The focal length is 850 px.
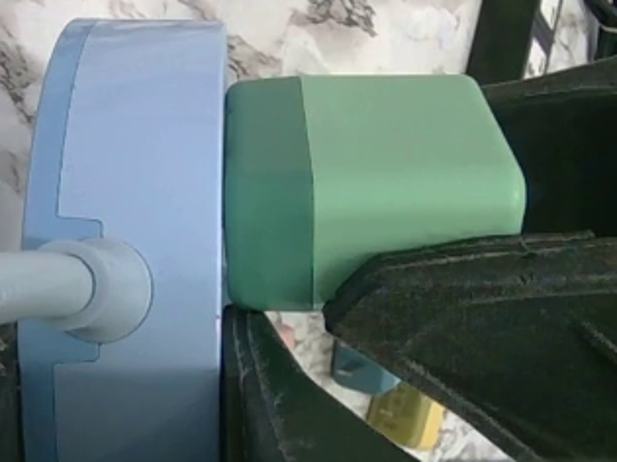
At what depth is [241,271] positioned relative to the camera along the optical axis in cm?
13.1

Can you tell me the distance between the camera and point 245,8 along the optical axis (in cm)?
29.5

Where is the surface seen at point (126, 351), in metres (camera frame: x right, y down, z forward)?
(-0.025, 0.016, 0.112)

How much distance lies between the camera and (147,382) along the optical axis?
0.372 feet

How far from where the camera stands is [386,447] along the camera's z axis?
0.088m

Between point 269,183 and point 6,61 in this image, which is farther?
point 6,61

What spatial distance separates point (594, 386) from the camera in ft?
0.458

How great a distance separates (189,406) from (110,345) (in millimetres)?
14

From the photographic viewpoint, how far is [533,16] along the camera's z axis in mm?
488

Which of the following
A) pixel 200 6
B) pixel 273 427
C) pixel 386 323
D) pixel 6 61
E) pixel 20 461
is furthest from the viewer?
pixel 200 6

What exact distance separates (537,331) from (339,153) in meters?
0.040

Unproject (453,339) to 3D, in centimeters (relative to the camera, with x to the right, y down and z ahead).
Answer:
(2.1, 1.7, 13.4)

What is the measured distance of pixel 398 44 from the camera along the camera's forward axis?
0.410 meters

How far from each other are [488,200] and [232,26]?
0.582 ft

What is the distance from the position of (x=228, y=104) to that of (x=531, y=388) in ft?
0.218

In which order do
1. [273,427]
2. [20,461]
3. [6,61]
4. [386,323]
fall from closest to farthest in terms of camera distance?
[273,427] → [20,461] → [386,323] → [6,61]

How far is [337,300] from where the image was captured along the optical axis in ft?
0.437

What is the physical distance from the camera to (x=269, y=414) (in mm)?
96

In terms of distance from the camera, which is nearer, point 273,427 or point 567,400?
point 273,427

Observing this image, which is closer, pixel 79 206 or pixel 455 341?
pixel 79 206

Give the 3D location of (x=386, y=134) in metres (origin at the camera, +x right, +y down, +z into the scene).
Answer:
(0.012, -0.015, 0.138)
